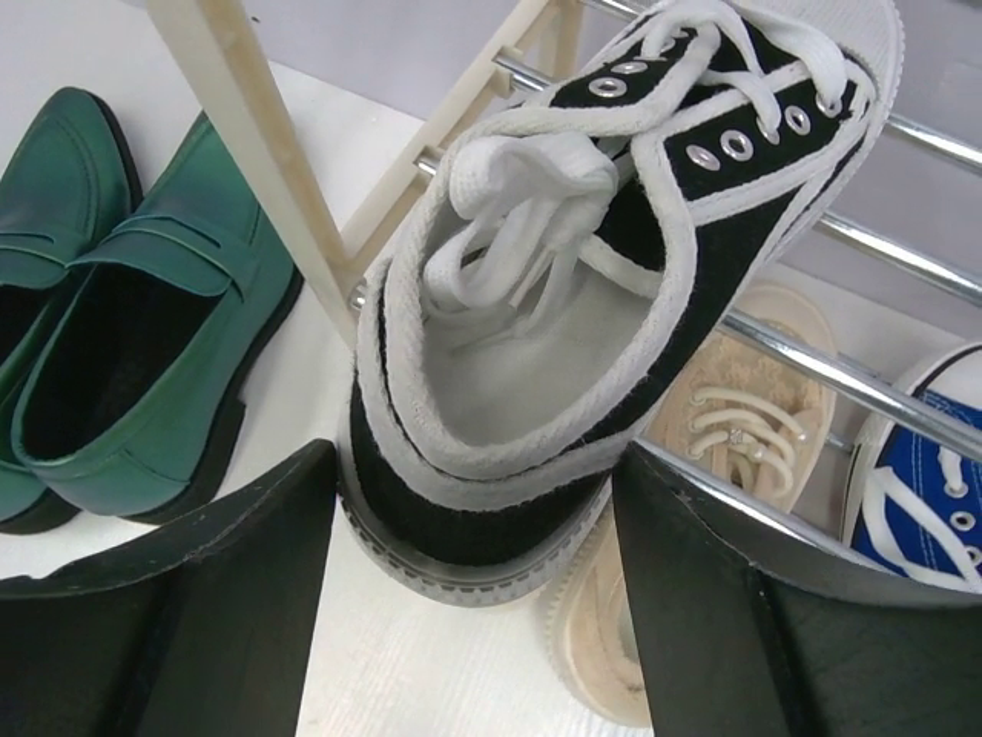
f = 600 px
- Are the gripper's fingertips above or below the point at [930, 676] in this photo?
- Above.
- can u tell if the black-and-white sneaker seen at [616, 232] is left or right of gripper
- Right.
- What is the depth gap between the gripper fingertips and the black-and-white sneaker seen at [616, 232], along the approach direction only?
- About 2.5 cm.
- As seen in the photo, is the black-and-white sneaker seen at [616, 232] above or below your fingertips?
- Above.
